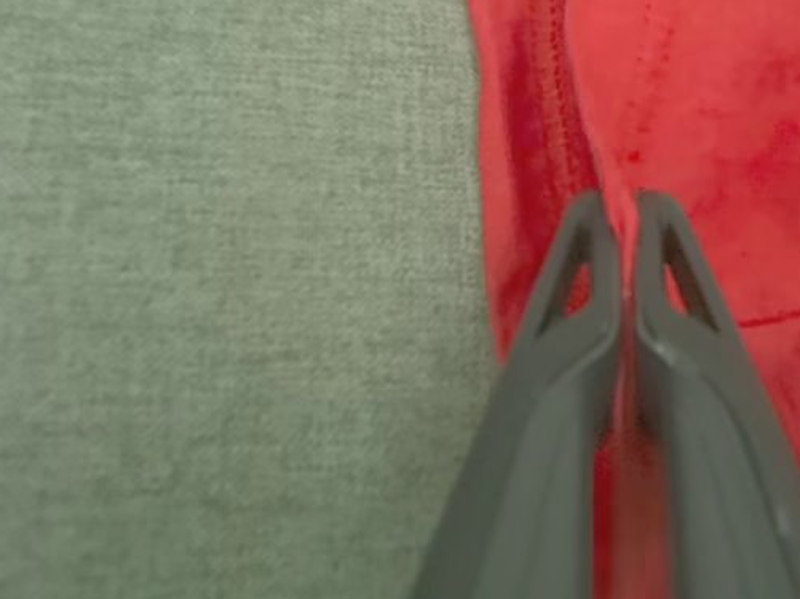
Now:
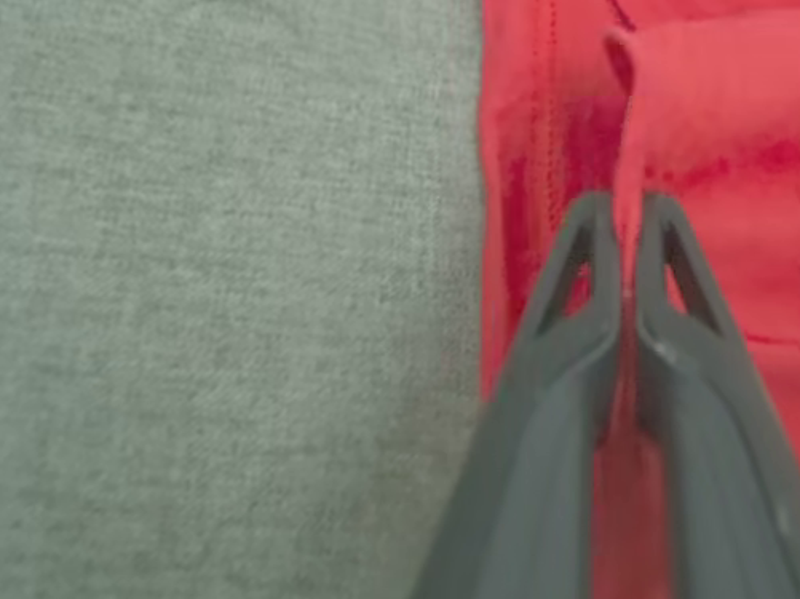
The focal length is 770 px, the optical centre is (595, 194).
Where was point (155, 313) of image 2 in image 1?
[99, 211]
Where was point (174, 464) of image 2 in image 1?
[133, 378]
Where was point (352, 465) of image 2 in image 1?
[340, 371]
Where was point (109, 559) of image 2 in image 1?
[64, 488]
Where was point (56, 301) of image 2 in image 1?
out of view
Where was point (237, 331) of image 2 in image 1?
[196, 226]
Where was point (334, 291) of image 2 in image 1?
[307, 176]
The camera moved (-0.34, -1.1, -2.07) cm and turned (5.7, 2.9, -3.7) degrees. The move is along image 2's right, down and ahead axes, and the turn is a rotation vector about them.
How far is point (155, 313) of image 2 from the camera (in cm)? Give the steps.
Same point in image 1: (99, 211)
Lens distortion: small
Corrected for the turn = (99, 211) rotated by (-5.7, -2.9, 3.7) degrees = (37, 255)
Disparity in x = 37 - 155 = -118 px
Pixels from centre = 37 - 595 = -558 px
Depth = (focal length * move right - pixels from centre * move ahead) / disparity = (770 * (-0.34) - (-558) * (-2.07)) / (-118) = (-261.8 - 1155.06) / (-118) = -1416.86 / (-118) = 12.0 cm
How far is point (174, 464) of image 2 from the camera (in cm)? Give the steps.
Same point in image 1: (133, 378)
Lens distortion: small
Corrected for the turn = (133, 378) rotated by (-5.7, -2.9, 3.7) degrees = (50, 435)
Disparity in x = 50 - 174 = -124 px
Pixels from centre = 50 - 595 = -545 px
Depth = (focal length * move right - pixels from centre * move ahead) / disparity = (770 * (-0.34) - (-545) * (-2.07)) / (-124) = (-261.8 - 1128.15) / (-124) = -1389.95 / (-124) = 11.2 cm
